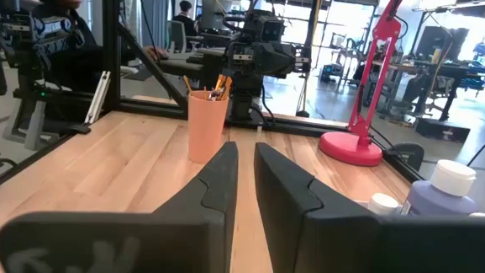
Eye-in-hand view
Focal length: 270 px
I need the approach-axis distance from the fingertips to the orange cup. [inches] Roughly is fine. 15
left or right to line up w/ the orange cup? left
